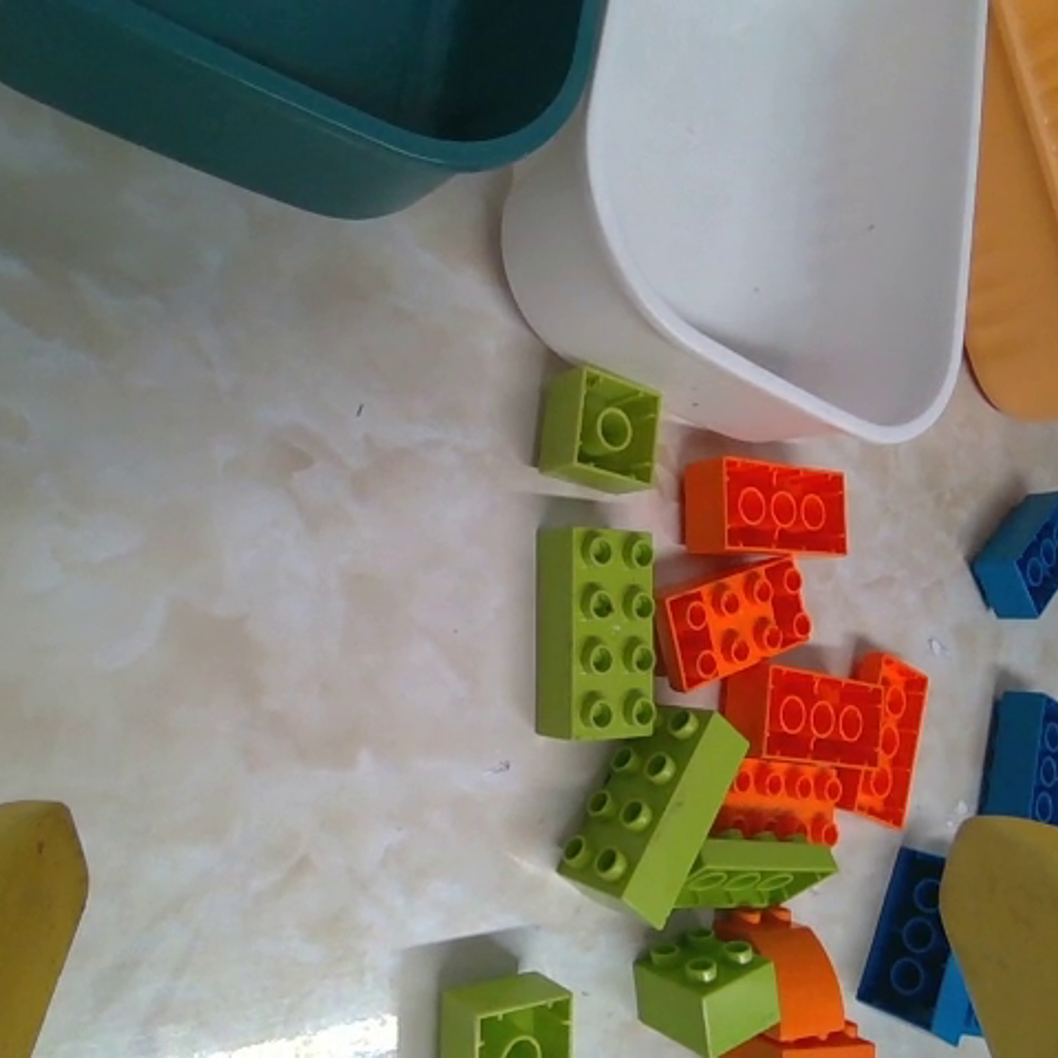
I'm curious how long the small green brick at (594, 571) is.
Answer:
The true length of the small green brick at (594, 571), not its pixel size, is 0.062 meters.
